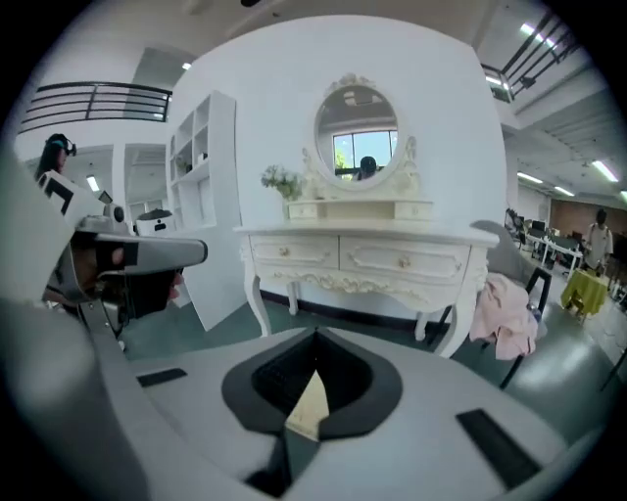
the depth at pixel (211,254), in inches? 38.4
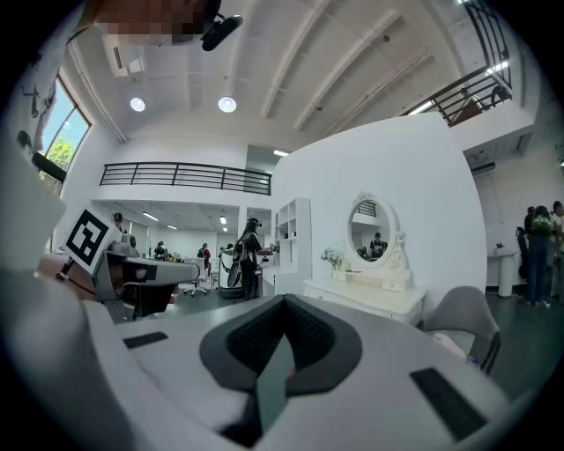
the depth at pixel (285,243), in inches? 100.5
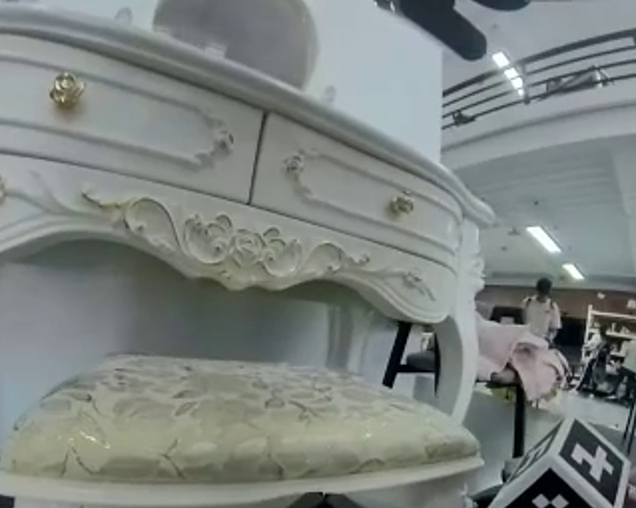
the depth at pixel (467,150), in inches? 129.9
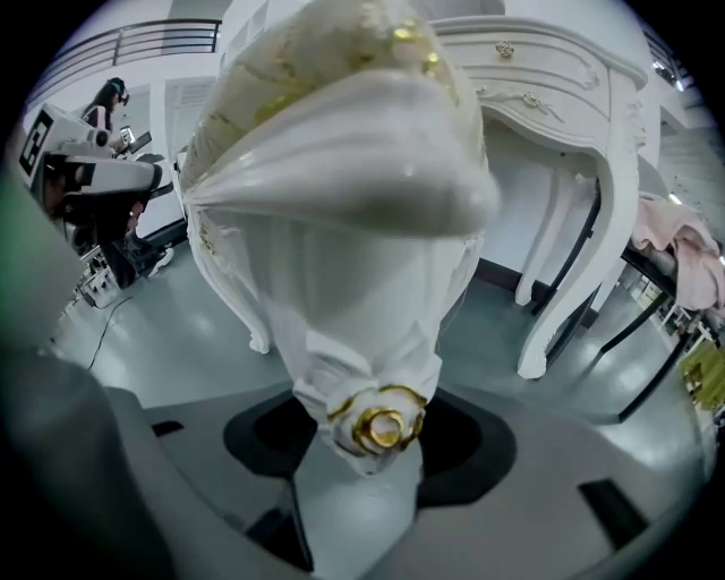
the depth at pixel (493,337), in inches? 19.7
